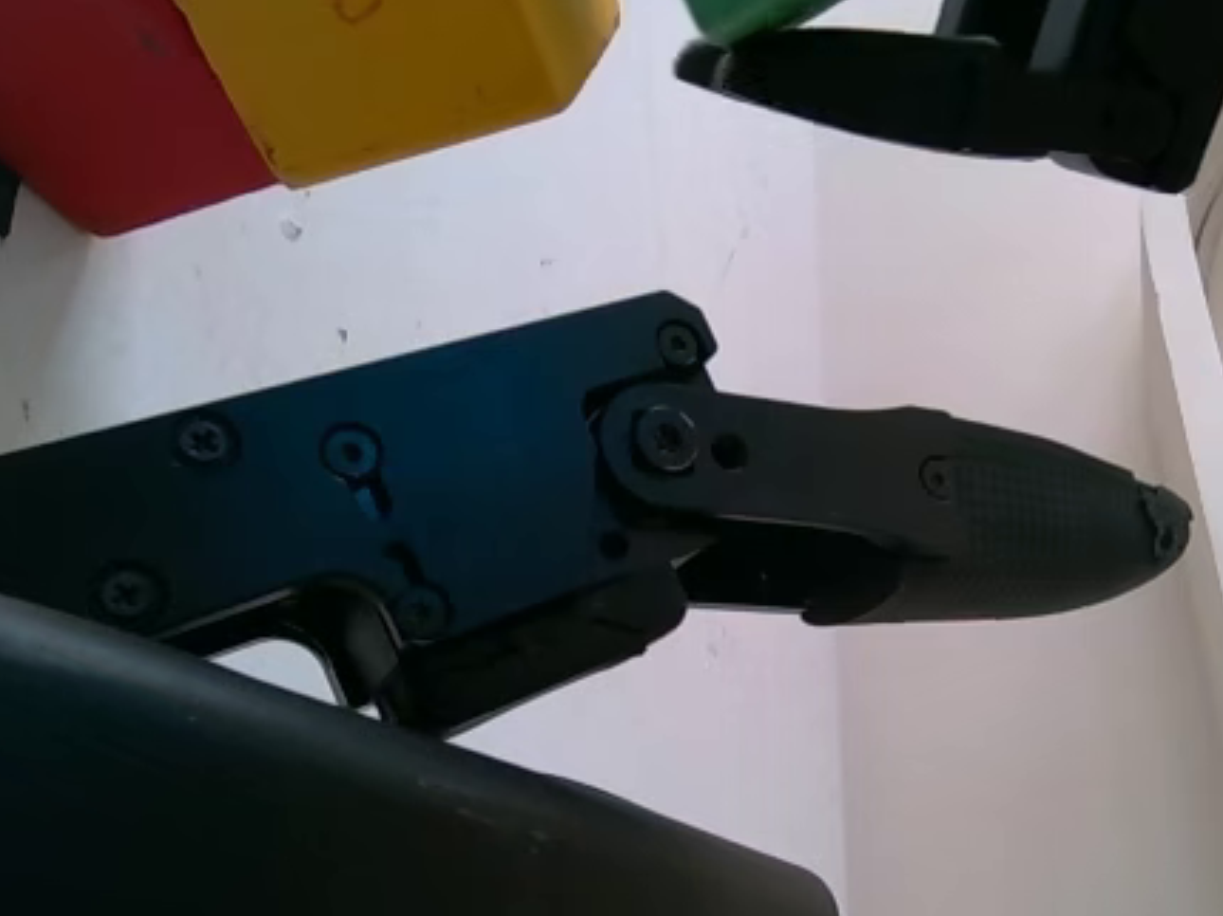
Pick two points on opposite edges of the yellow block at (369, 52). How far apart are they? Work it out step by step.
Real size ≈ 5.7 cm
Edge pixels: (206, 52), (601, 52)
Apparent size = 601 - 206 = 395 px
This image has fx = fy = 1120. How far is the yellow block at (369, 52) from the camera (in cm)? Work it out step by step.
Depth = focal length · real size / apparent size = 1120 · 5.7 / 395 = 16.2 cm
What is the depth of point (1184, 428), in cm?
76.0
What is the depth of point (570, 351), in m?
0.093
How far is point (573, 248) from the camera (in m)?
0.407
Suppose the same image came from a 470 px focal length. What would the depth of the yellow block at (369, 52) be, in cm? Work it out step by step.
Depth = focal length · real size / apparent size = 470 · 5.7 / 395 = 6.8 cm
